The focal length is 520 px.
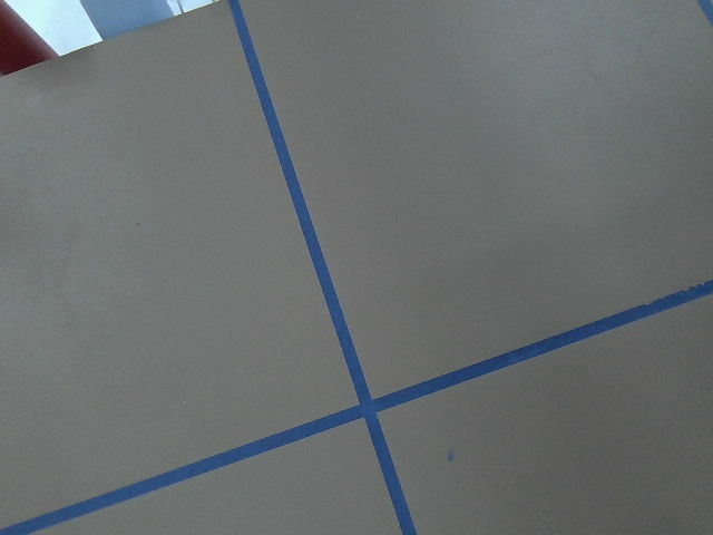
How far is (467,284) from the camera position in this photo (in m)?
0.422

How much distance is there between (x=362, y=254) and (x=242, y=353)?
127mm

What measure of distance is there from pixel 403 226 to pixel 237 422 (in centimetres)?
20.8

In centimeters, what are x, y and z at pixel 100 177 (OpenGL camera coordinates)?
(-22.9, 8.3, -46.3)

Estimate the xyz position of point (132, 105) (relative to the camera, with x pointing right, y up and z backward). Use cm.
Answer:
(-20.8, 15.2, -47.7)

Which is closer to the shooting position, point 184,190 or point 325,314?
point 325,314

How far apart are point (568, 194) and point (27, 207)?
47.2 cm

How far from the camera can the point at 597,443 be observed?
38.9 cm

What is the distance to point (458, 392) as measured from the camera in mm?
403

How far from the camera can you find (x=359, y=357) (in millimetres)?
414

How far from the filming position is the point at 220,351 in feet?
1.385

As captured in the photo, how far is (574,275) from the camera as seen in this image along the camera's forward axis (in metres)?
0.418

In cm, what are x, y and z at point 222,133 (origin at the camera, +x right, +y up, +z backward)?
(-12.1, 12.3, -46.6)

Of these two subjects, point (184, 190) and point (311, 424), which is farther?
point (184, 190)

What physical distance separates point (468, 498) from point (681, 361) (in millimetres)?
195

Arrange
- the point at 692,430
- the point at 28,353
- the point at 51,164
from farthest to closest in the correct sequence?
the point at 51,164 > the point at 28,353 > the point at 692,430

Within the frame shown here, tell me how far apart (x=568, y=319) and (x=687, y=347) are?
9.2 cm

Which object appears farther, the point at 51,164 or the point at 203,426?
the point at 51,164

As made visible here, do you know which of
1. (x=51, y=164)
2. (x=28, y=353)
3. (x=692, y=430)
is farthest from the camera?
(x=51, y=164)

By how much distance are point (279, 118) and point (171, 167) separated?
0.106 meters

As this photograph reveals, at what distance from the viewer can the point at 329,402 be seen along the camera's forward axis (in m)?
0.408

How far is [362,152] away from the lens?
1.487ft

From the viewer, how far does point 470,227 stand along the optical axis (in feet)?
1.418
